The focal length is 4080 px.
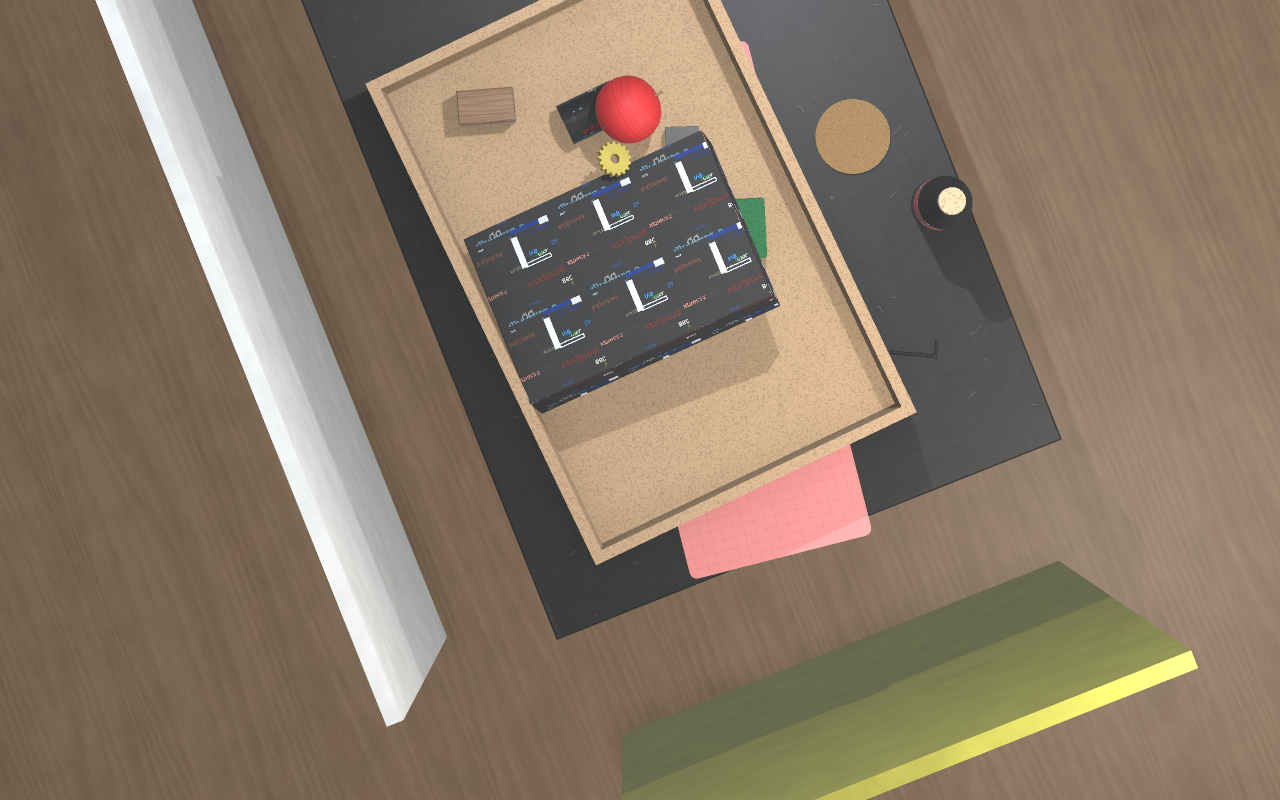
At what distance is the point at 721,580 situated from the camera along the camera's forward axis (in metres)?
5.638

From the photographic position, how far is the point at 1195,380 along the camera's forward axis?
562.9 cm

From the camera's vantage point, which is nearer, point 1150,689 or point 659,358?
point 659,358

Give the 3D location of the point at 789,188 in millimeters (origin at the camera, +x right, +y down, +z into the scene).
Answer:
(172, -244, 4694)

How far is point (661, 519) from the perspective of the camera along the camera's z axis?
4624mm

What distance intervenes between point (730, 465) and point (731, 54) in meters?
0.474

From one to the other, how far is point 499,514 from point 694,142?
1.155 m

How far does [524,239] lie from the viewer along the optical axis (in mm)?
4623

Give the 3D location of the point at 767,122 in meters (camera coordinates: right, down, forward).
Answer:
(0.143, -0.312, 4.575)

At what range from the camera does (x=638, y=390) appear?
15.425 feet

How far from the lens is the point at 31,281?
5624 millimetres

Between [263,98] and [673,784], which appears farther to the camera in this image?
[263,98]

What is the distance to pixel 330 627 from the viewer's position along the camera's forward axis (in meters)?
5.639

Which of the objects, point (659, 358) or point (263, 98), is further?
point (263, 98)

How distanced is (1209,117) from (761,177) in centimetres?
113.5

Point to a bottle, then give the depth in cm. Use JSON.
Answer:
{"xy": [941, 203], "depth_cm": 446.7}

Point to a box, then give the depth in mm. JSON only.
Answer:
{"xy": [621, 272], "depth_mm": 4590}

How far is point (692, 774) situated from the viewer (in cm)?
490.3

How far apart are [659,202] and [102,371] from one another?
4.254ft
